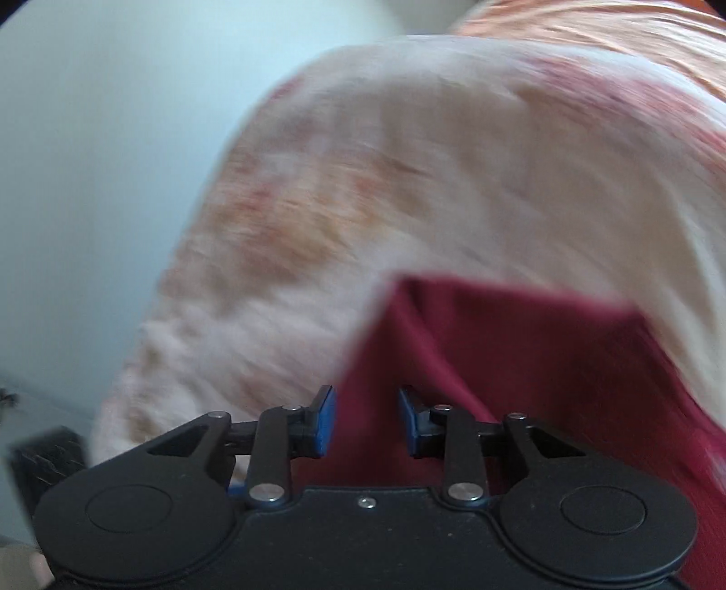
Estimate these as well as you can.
Q1. Distance of the spot at pixel (222, 402) from the lens? No need to be exact.
A1. 0.28 m

Q2. Determine whether the spot at pixel (242, 406) or the spot at pixel (557, 355) is closer to the camera.
A2. the spot at pixel (557, 355)

Q3. How much is the distance from the spot at pixel (242, 406) to the spot at pixel (188, 293)? No need to be exact.
A3. 0.21 m

Q4. the depth at the spot at pixel (262, 124)? No need to be exact.
A4. 0.37 m

Q5. What's the camera's distance to the spot at pixel (188, 293)? No need to be exact.
A5. 0.39 m

Q6. Depth to the spot at pixel (219, 289), please. No need to be exact.
A6. 0.34 m

Q7. What's the as-the-crow-flies distance from the spot at pixel (557, 355) to the spot at pixel (219, 289)? No need to be exact.
A7. 0.33 m

Q8. What depth does the camera see the spot at pixel (267, 169) at? No need to be exact.
A8. 0.34 m

